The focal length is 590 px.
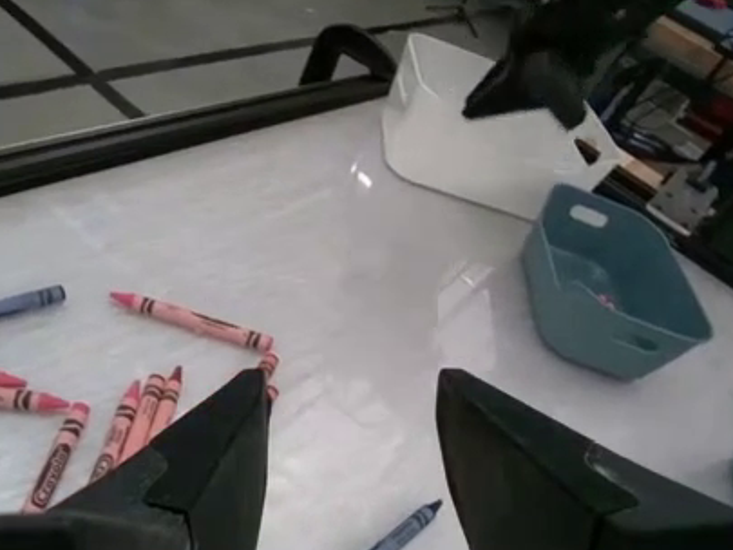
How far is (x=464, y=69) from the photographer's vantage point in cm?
58.0

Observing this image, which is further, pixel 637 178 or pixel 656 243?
pixel 637 178

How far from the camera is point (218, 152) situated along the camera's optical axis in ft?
1.455

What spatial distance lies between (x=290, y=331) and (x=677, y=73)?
1.818 metres

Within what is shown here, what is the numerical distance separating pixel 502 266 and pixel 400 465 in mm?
237

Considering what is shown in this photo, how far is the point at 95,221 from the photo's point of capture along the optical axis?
33.6 cm

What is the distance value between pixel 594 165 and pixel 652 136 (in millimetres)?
2516

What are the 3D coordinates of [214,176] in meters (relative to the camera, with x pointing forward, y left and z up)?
(0.418, 0.111, 0.071)

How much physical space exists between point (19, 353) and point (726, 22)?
211.9 centimetres

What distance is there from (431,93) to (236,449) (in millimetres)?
442

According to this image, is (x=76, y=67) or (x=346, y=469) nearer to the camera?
(x=346, y=469)

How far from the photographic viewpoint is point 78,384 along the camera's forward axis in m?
0.256

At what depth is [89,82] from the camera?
1.820 meters

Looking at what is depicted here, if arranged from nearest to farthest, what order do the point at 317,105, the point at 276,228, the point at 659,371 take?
1. the point at 276,228
2. the point at 659,371
3. the point at 317,105

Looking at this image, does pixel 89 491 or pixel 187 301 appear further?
pixel 187 301

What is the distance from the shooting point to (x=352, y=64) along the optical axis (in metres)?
0.647

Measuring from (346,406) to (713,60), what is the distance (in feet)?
6.043

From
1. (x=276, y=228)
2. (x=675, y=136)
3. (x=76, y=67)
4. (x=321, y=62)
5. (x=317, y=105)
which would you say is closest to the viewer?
(x=276, y=228)

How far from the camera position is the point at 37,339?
0.263 m

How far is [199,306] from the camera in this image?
323mm

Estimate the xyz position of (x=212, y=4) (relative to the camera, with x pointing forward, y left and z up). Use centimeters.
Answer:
(264.0, 70.4, 123.1)

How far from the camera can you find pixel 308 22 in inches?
115.31

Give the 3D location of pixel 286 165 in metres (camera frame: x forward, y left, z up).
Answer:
(0.471, 0.065, 0.088)
